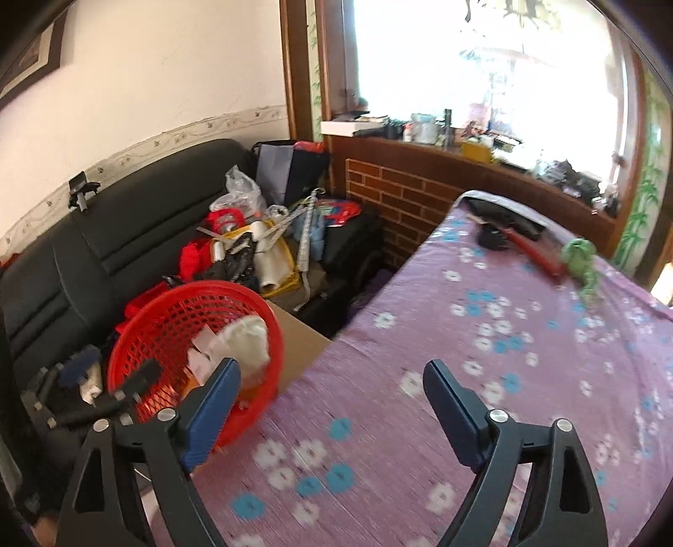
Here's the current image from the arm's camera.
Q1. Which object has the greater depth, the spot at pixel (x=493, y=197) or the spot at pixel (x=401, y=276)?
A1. The spot at pixel (x=493, y=197).

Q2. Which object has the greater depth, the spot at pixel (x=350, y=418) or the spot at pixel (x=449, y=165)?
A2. The spot at pixel (x=449, y=165).

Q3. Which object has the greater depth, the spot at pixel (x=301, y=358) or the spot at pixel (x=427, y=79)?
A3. The spot at pixel (x=427, y=79).

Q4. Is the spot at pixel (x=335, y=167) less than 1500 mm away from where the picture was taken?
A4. Yep.

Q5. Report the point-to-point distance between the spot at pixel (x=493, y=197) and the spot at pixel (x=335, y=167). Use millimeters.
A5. 799 mm.

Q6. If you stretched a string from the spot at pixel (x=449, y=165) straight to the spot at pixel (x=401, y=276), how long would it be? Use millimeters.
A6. 599 mm.

